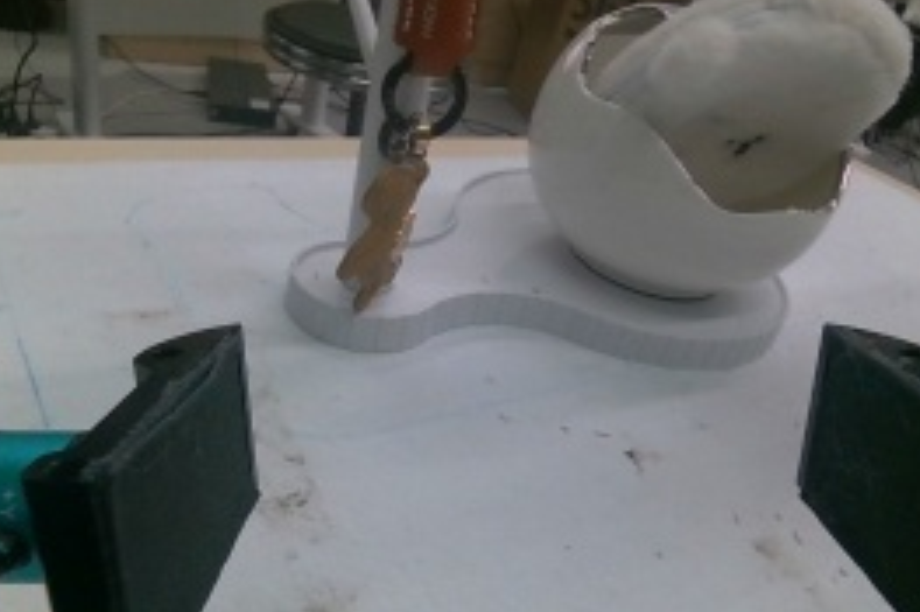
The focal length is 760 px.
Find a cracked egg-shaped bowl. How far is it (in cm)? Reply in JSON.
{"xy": [680, 250], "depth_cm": 29.9}
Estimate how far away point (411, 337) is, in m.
0.284
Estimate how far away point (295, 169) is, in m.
0.394
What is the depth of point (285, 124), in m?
2.034
